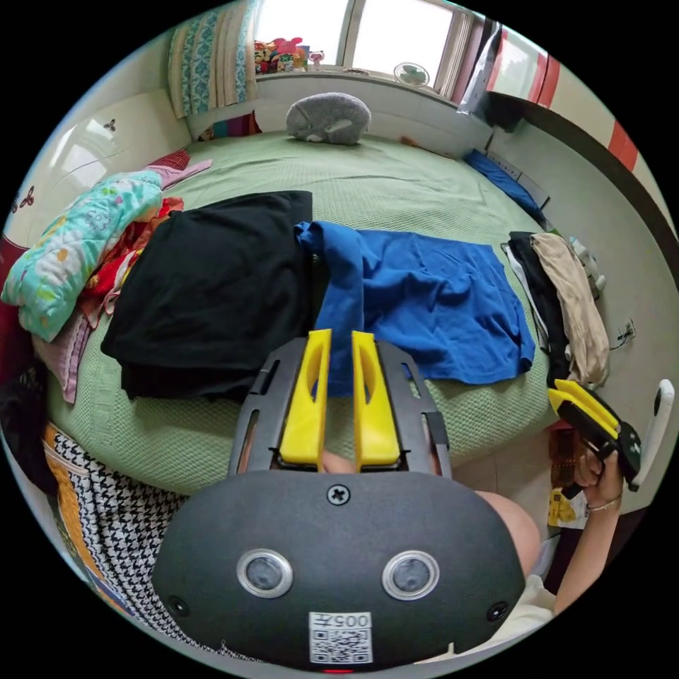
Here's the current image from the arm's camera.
[request] I need the actual distance from the spot at pixel (448, 415) to the spot at pixel (445, 204), not the on-screen one. Answer in centimetres.
[reply] 72.2
[request] When you look at this photo, can you tell me which of the two, the spot at pixel (482, 240) or the spot at pixel (240, 296), is positioned farther away from the camera that took it?
[reply] spot at pixel (482, 240)
[request] Is the gap between the camera and the spot at pixel (445, 204) smaller than 30 centimeters?
[reply] No.
[request] is the spot at pixel (460, 318) behind the spot at pixel (448, 415) depth-wise
[reply] Yes.
[request] How distant is the spot at pixel (240, 296) from the spot at pixel (300, 176) in centimetres?
[reply] 59.1
[request] Could you tell me how far apart the spot at pixel (482, 240) and the spot at pixel (460, 318) really are in centimetres?
[reply] 38.5
[request] Please tell me the depth of the spot at pixel (443, 202) as seen from the camera. Answer in centimetres.
[reply] 56.7
[request] how far away is the spot at pixel (300, 176) from the camera in this shot
Answer in centimetres.
[reply] 54.3
